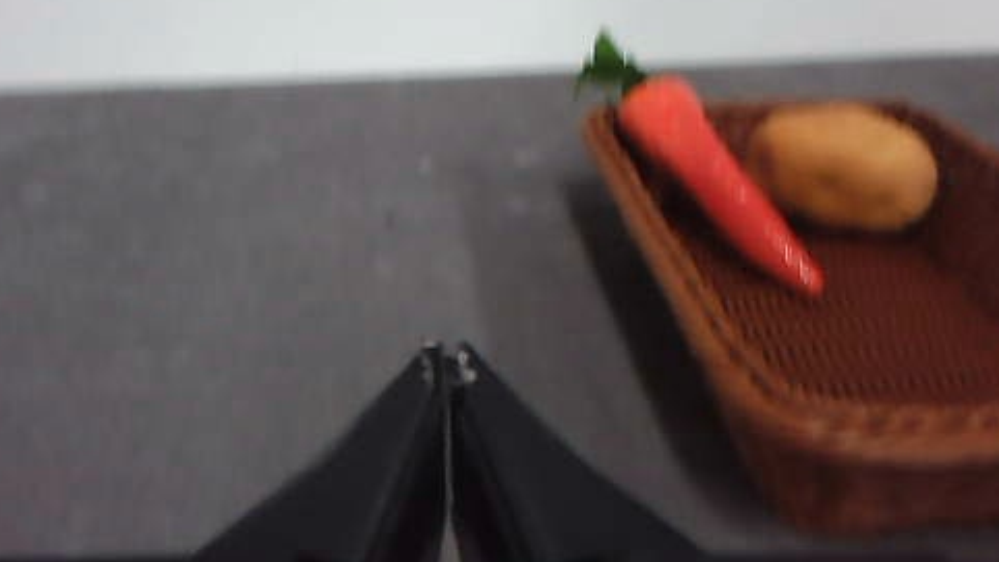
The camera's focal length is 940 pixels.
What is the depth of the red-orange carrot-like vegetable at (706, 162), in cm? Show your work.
Actual span ≈ 17.0 cm
Endpoints: (593, 44), (824, 285)
Span in pixels = √((824 - 593)² + (285 - 44)²) = 334 px
Depth = focal length × actual span / span in pixels = 940 × 17.0 / 334 = 47.8 cm
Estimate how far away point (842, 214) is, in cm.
45.8
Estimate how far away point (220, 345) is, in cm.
40.4
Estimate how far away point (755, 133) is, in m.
0.48
